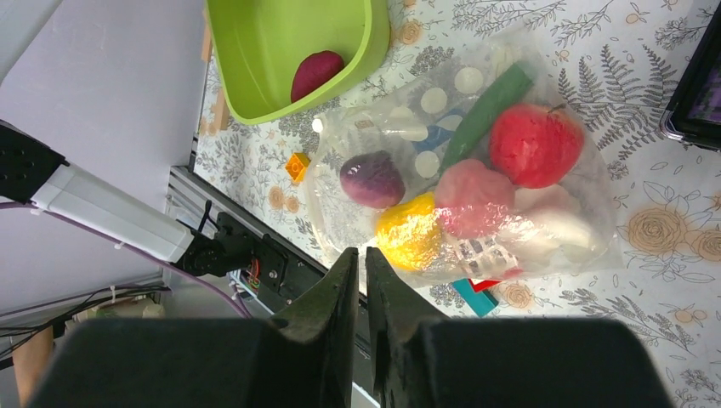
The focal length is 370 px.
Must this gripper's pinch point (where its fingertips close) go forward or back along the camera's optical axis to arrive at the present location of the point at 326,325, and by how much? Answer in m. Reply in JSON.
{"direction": "back", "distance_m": 0.076}

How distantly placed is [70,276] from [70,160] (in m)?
0.256

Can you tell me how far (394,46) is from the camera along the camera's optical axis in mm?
459

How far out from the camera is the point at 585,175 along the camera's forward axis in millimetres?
340

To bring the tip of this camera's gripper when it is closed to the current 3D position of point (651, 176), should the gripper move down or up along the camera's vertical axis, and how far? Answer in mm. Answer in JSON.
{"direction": "up", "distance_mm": 47}

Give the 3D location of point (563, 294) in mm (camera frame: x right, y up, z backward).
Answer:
(204, -88, -374)

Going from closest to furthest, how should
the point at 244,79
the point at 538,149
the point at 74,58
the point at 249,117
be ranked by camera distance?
1. the point at 538,149
2. the point at 249,117
3. the point at 244,79
4. the point at 74,58

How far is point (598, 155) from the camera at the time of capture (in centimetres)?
34.4

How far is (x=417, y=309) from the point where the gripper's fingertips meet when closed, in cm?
6.7

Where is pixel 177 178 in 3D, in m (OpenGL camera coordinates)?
(-0.412, 0.065, -0.808)

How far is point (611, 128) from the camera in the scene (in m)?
0.336

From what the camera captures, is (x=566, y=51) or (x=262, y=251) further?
(x=262, y=251)

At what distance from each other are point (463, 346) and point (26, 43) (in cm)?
48.3

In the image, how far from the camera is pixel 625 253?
1.112 feet

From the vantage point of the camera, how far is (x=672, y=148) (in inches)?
12.29

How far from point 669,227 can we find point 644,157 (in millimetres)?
64

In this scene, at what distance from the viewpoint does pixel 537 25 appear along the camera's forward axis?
0.363m

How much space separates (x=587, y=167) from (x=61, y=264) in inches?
36.07

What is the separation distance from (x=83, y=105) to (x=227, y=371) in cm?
80.5

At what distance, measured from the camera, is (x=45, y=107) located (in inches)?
23.87

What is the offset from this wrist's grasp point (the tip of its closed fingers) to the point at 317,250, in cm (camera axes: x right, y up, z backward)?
(-7.1, -4.7, -42.5)

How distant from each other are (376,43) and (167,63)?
0.514m

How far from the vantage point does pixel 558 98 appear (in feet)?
1.177

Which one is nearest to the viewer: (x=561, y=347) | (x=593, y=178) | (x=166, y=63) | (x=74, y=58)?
(x=561, y=347)

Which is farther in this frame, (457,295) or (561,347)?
(457,295)

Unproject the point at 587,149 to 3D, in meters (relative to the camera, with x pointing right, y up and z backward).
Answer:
(0.213, 0.056, -0.348)

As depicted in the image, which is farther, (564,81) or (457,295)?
(457,295)
